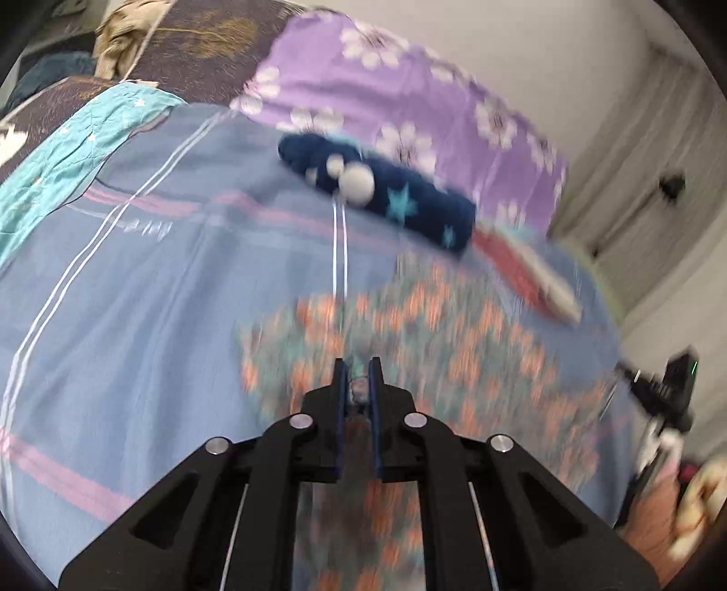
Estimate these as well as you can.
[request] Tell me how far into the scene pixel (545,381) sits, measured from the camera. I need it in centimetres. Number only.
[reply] 35.2
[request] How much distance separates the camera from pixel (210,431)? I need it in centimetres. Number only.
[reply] 15.3
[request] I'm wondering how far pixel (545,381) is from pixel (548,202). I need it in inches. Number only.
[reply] 46.0
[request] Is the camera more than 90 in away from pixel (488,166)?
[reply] no
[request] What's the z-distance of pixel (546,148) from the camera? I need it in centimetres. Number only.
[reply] 100.4
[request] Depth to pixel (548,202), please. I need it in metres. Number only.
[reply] 1.113
